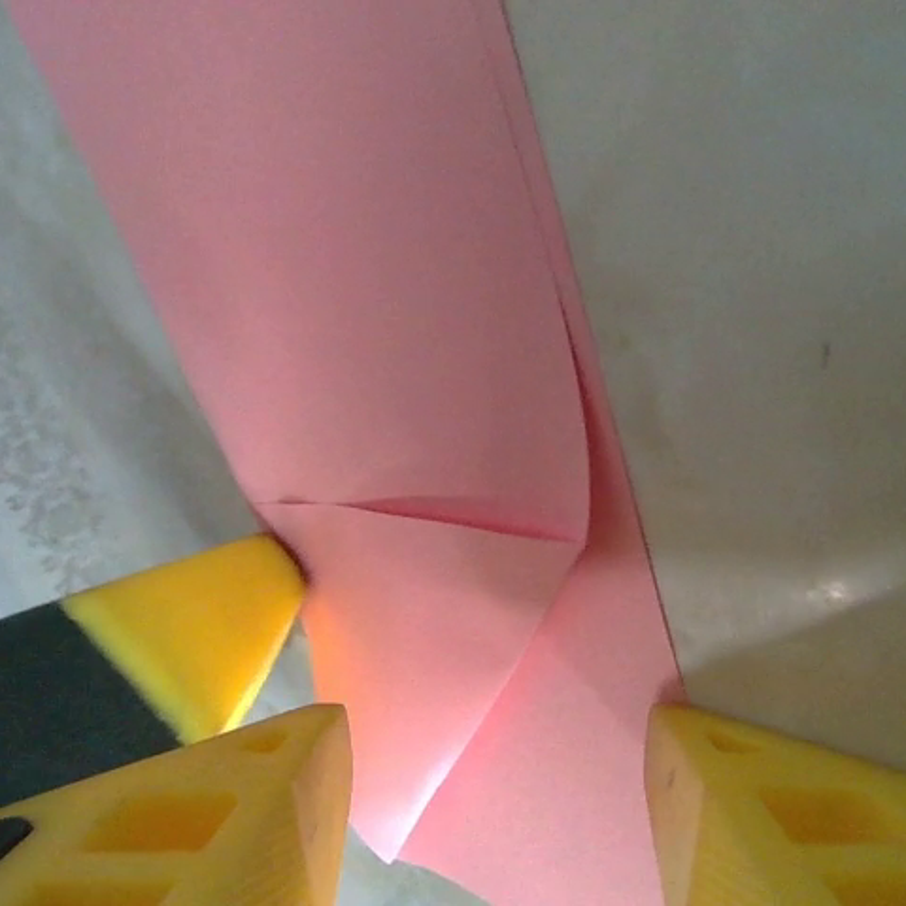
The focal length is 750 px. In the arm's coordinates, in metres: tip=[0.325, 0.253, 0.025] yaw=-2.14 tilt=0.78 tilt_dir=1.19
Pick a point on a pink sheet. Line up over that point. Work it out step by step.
Pink sheet: at (319, 174)
Spot straight below the gripper: (572, 677)
Gap right in the image ≈ -0.044 m
Gap up in the image ≈ 0.060 m
Image right, in the arm's axes = (cos(yaw), sin(yaw)) = (cos(-2.14), sin(-2.14)) = (-0.539, -0.842)
Image up, in the arm's axes = (-sin(yaw), cos(yaw)) = (0.842, -0.539)
Move = gap right * image right + gap up * image up = -0.044 * (-0.539, -0.842) + 0.060 * (0.842, -0.539) = (0.074, 0.005) m
New position = tip + move = (0.325, 0.253) + (0.074, 0.005) = (0.399, 0.258) m
Length of the move = sqrt(0.074^2 + 0.005^2) = 0.074 m
Lined up already (within 0.02 m)? 0.074 >= 0.02, so no
